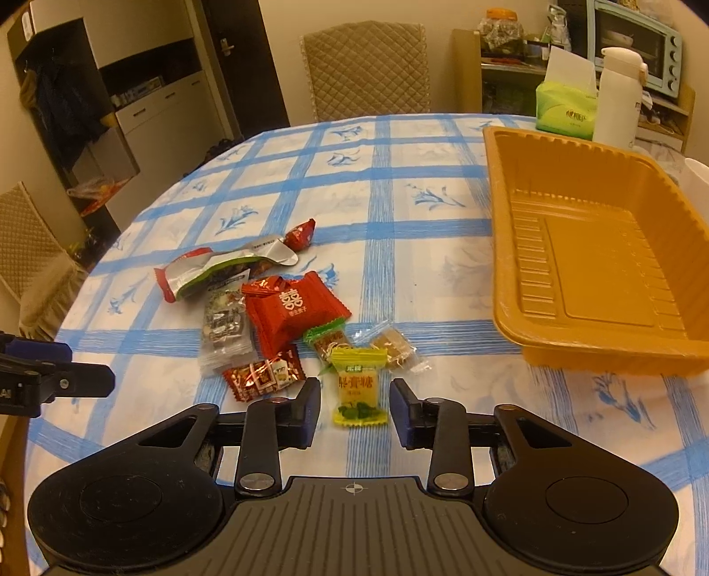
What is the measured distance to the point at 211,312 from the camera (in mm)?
234

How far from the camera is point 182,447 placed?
0.209 ft

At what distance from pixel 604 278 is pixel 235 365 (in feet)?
0.974

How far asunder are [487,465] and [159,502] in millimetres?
157

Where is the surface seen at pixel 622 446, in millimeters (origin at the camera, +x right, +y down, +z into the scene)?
(160, 83, 136)

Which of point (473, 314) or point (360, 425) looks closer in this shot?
point (360, 425)

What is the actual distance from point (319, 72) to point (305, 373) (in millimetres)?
1128

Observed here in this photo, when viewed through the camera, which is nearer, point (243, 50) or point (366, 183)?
point (366, 183)

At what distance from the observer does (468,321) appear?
8.60 inches

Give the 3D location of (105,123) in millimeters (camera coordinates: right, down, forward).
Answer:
(-1611, -1186, 1446)

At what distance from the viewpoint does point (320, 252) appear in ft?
0.955

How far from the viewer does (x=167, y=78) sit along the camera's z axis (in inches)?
77.05

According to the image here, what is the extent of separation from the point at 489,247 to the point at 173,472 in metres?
0.273

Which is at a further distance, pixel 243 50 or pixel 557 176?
pixel 243 50

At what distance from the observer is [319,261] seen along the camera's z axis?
284mm

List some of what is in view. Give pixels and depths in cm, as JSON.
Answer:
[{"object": "yellow candy", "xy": [358, 390], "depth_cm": 18.1}]

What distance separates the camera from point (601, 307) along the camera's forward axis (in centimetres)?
20.3

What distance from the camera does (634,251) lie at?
23.1cm
